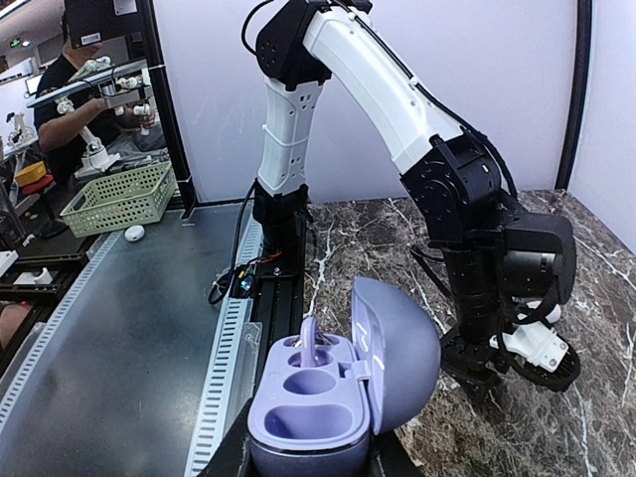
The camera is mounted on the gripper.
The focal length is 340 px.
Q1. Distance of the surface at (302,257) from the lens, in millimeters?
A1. 611 mm.

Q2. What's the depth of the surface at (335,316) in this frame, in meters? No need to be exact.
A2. 0.49 m.

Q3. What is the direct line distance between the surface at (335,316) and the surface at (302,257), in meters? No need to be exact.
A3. 0.15 m.

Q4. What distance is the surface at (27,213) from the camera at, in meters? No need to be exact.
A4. 2.76 m.

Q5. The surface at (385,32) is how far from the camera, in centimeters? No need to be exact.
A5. 61 cm.

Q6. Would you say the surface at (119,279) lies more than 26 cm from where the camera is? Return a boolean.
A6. True

